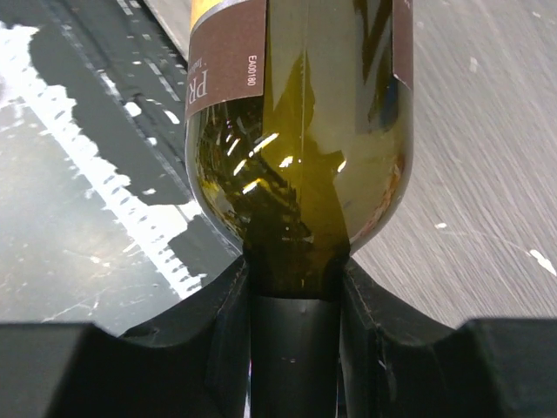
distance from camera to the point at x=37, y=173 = 13.5 inches.
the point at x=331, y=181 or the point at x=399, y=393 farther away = The point at x=331, y=181.
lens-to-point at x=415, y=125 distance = 11.2 inches.
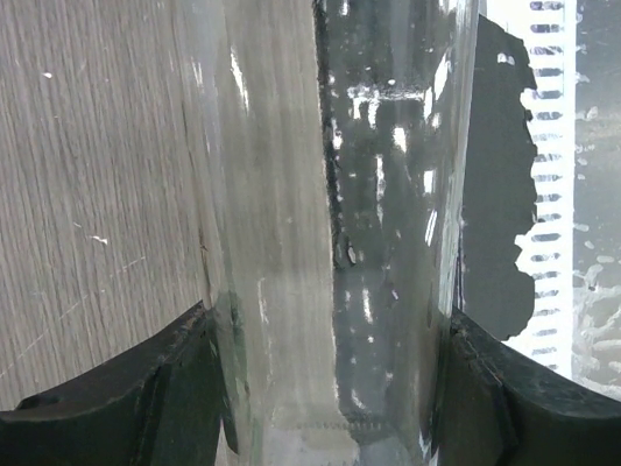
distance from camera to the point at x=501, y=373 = 3.3 inches.
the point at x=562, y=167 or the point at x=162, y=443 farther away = The point at x=562, y=167.
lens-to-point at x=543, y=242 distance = 10.7 inches.
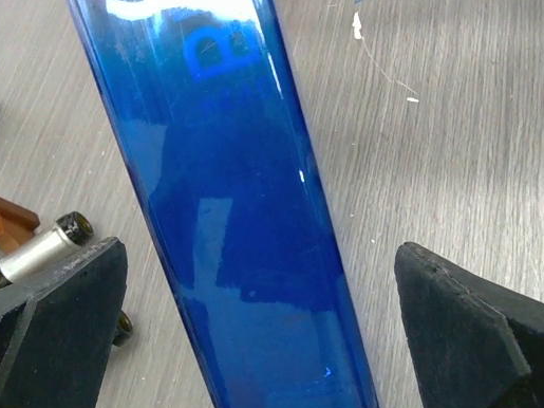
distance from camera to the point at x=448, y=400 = 4.2 inches.
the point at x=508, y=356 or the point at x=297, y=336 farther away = The point at x=297, y=336.
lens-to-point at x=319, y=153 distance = 13.6 inches.
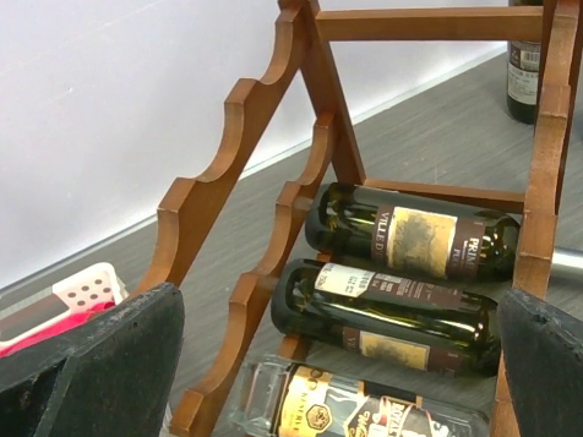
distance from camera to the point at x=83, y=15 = 21.9 inches.
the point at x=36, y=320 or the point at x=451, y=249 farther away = The point at x=36, y=320.
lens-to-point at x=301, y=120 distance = 28.2 inches.
